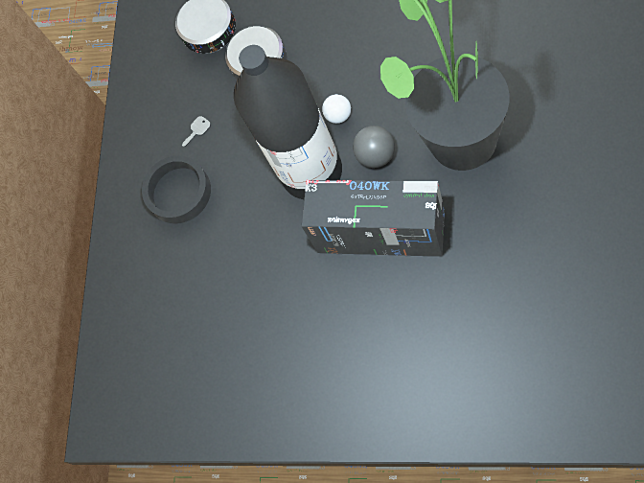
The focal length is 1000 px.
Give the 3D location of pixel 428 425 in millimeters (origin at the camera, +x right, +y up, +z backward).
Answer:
(132, -227, -1237)

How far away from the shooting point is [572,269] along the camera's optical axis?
126.8 cm

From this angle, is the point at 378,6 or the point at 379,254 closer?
the point at 379,254

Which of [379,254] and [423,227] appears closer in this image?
[423,227]

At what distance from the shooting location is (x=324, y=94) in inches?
56.14

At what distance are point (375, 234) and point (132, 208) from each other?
0.380 meters

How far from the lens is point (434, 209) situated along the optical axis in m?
1.222

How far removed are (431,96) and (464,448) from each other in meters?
0.437

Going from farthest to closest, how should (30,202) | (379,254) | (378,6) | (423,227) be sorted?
1. (30,202)
2. (378,6)
3. (379,254)
4. (423,227)

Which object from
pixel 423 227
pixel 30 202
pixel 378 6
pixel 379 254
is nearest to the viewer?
pixel 423 227

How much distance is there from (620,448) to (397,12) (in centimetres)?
67.6

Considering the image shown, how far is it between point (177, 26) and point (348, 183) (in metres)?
0.408

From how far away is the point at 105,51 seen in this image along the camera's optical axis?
2.309 m

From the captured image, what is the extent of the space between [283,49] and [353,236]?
0.330 metres

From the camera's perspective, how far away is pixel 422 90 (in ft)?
4.154

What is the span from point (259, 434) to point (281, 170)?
0.339 metres

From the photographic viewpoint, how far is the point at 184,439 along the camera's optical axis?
1.294 m

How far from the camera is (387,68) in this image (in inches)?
44.48

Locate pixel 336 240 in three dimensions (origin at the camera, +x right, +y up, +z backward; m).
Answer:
(0.019, 0.002, -1.287)

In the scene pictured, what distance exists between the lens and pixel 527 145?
1.338 metres

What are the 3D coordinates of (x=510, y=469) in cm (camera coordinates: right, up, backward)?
(34.0, -41.1, -181.4)

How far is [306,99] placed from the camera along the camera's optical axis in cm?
117.1
